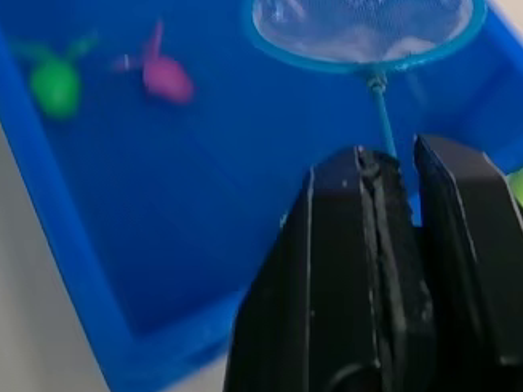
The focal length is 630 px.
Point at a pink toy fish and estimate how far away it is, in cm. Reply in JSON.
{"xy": [167, 80], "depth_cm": 26.9}
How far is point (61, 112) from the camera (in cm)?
25.4
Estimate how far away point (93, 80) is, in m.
0.265
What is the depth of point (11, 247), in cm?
24.3
